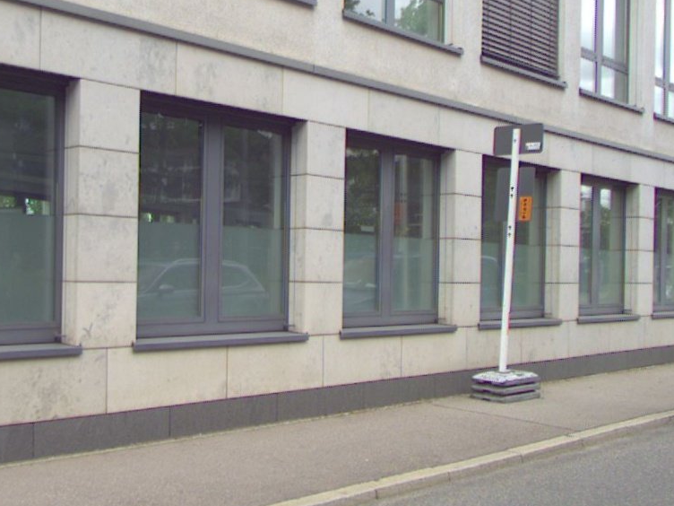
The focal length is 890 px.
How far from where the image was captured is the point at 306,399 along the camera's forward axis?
8.64 metres

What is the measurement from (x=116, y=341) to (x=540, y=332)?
277 inches

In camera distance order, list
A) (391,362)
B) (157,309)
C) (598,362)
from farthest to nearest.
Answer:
1. (598,362)
2. (391,362)
3. (157,309)

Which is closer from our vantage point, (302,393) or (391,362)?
(302,393)

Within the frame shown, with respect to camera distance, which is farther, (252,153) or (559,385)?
(252,153)

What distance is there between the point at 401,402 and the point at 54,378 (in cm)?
450

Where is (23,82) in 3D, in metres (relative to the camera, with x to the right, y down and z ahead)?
(-2.32, -1.23, 6.35)

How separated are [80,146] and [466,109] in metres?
5.58

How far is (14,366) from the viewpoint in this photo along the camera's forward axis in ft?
19.9

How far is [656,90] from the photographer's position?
15454 millimetres

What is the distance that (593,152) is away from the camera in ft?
44.8

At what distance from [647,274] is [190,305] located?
9.56 m

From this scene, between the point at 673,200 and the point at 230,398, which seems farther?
the point at 673,200

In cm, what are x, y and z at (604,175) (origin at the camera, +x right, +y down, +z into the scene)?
(386, -111, 1441)

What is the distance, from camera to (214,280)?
795 centimetres

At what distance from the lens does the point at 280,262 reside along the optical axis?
349 inches

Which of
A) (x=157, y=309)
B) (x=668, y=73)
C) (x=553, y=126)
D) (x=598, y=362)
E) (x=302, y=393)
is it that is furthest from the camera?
(x=668, y=73)

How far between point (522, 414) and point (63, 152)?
543 cm

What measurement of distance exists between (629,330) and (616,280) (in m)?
0.75

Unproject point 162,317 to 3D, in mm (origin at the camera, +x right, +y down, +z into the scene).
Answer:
(-1465, 524, 7397)

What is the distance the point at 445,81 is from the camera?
10.6 m

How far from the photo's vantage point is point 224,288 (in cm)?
802

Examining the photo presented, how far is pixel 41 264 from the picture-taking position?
646 centimetres
